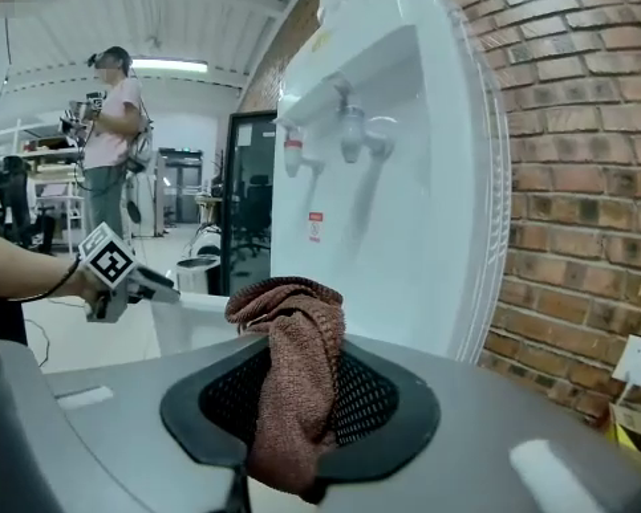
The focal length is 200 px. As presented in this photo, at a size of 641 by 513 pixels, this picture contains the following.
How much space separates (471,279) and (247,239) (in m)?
0.873

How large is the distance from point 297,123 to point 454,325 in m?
0.331

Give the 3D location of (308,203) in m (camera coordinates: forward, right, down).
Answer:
(0.293, -0.017, -0.080)

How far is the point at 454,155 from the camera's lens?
10.3cm

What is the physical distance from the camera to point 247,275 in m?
0.907

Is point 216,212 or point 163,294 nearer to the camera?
point 163,294

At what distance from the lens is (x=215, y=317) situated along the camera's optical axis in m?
0.358

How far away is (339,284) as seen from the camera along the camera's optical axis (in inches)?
9.82

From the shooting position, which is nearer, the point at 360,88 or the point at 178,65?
the point at 360,88

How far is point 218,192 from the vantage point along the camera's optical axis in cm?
225.0

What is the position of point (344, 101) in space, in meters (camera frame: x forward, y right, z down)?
(0.142, 0.023, -0.132)

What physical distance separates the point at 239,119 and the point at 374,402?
1040 millimetres

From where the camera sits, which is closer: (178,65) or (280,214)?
(280,214)

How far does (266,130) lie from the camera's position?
77.0cm

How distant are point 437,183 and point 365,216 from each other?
3.77 inches

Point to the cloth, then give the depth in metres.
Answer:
(296,351), 0.094 metres

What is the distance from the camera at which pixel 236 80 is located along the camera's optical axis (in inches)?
94.81

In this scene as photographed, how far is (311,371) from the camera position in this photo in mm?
91
